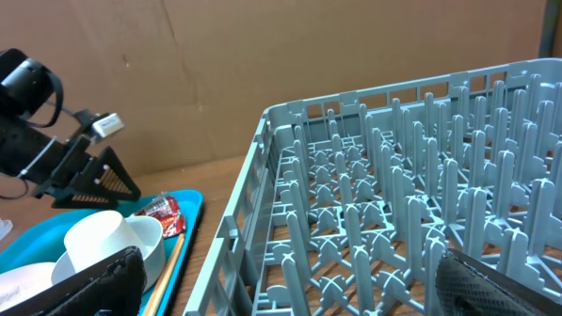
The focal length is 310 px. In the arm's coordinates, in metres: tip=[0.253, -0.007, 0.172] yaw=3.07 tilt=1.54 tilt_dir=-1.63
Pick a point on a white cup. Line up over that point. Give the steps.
White cup: pixel (102, 233)
Going straight down, the gripper lands: below the picture
Error right in the picture ≈ -0.220 m
Error up in the picture ≈ 0.173 m
Picture right, in the arm's axes = (cos(yaw), sin(yaw)) = (cos(3.07), sin(3.07)) = (-0.997, 0.072)
Picture up, in the arm's axes = (-sin(yaw), cos(yaw)) = (-0.072, -0.997)
Move = error right · picture right + error up · picture up = -0.220 · (-0.997, 0.072) + 0.173 · (-0.072, -0.997) = (0.207, -0.188) m
Target = tip + move = (0.253, -0.007) + (0.207, -0.188) = (0.460, -0.195) m
Length of the move = √(0.207² + (-0.188)²) = 0.280 m
Lined up to begin with (within 0.02 m)? 0.280 ≥ 0.02, so no
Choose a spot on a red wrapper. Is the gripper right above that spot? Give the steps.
Red wrapper: pixel (163, 209)
Going straight down, the gripper lands: below the picture
Error right in the picture ≈ -0.208 m
Error up in the picture ≈ 0.268 m
Picture right, in the arm's axes = (cos(yaw), sin(yaw)) = (cos(3.07), sin(3.07)) = (-0.997, 0.072)
Picture up, in the arm's axes = (-sin(yaw), cos(yaw)) = (-0.072, -0.997)
Move = error right · picture right + error up · picture up = -0.208 · (-0.997, 0.072) + 0.268 · (-0.072, -0.997) = (0.188, -0.282) m
Target = tip + move = (0.253, -0.007) + (0.188, -0.282) = (0.441, -0.289) m
Length of the move = √(0.188² + (-0.282)²) = 0.339 m
Lined up (within 0.02 m)? 0.339 ≥ 0.02, so no
